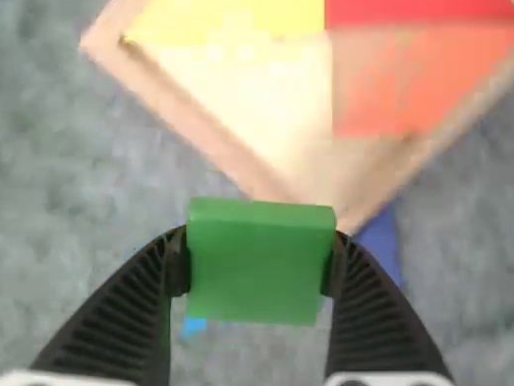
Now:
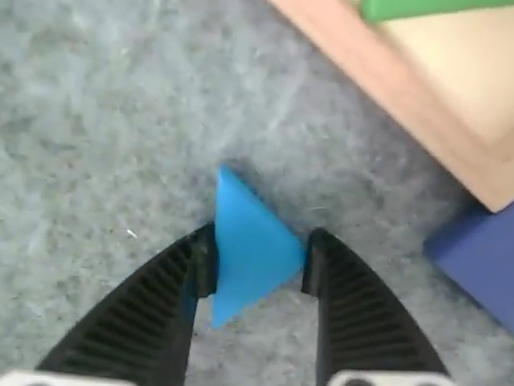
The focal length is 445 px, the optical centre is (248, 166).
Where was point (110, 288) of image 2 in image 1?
hidden
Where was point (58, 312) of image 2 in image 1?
hidden
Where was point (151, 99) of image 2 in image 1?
[150, 185]
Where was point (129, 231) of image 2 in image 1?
hidden
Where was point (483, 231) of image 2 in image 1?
hidden
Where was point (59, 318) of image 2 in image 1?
hidden
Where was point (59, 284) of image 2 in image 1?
hidden
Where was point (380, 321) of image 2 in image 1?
on the gripper
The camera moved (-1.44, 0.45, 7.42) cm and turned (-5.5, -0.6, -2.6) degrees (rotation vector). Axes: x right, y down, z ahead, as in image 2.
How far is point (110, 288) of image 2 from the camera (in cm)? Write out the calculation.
Same point in image 1: hidden, so can't triangulate
Depth by eye ≈ 13.2 cm
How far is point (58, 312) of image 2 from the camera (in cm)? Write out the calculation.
Same point in image 1: hidden, so can't triangulate
Depth by eye ≈ 13.7 cm
